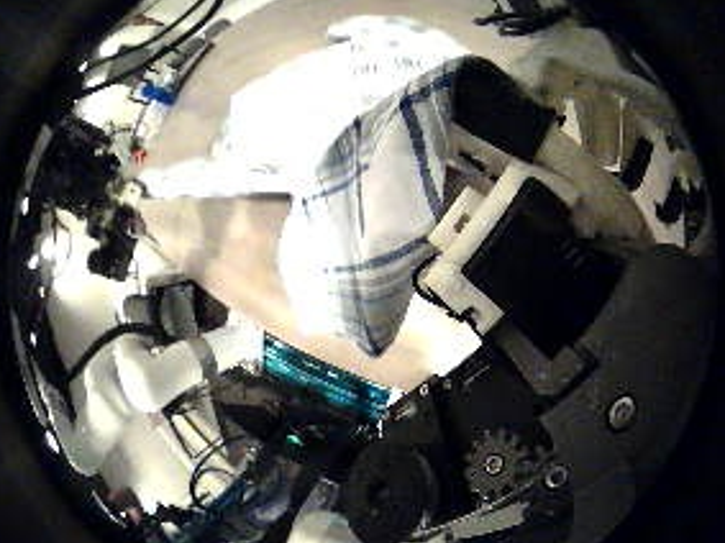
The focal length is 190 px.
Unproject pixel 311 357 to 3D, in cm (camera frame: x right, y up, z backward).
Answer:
(-11.2, -18.8, -39.4)

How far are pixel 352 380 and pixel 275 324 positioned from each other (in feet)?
0.653

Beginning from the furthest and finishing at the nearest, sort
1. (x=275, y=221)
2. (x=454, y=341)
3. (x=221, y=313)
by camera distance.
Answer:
(x=221, y=313)
(x=275, y=221)
(x=454, y=341)

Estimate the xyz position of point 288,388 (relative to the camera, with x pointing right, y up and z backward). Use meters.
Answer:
(-0.187, -0.293, -0.420)

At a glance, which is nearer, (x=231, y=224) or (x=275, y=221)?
(x=275, y=221)

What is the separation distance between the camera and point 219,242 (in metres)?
0.327

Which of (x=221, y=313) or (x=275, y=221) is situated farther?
(x=221, y=313)

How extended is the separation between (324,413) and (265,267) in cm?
35.5

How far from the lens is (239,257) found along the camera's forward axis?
31.1cm

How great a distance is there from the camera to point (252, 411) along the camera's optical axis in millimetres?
408

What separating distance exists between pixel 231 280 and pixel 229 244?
68 mm

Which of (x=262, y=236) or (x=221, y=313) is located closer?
(x=262, y=236)

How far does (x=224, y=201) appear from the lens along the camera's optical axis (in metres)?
0.313

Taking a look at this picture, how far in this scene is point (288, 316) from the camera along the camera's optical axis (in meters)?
0.287

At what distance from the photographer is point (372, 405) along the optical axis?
357 mm

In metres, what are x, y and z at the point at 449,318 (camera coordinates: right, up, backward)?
(0.104, -0.057, -0.216)

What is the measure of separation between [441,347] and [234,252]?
37.0cm

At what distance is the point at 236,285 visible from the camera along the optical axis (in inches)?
12.58

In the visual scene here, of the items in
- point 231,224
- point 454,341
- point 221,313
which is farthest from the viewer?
point 221,313

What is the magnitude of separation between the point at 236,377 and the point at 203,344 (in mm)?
217

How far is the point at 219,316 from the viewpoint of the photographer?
4.975ft

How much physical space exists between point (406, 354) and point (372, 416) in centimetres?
24.3

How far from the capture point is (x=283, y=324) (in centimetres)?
29.2
